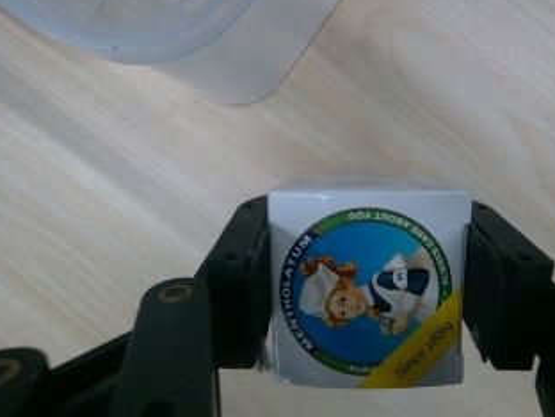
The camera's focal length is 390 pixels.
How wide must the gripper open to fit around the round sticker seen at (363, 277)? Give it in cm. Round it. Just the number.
4
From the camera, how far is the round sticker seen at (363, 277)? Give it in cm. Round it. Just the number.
8
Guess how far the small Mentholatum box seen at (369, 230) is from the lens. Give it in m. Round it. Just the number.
0.08
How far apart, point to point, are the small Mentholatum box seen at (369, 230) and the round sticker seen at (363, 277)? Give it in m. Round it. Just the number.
0.01
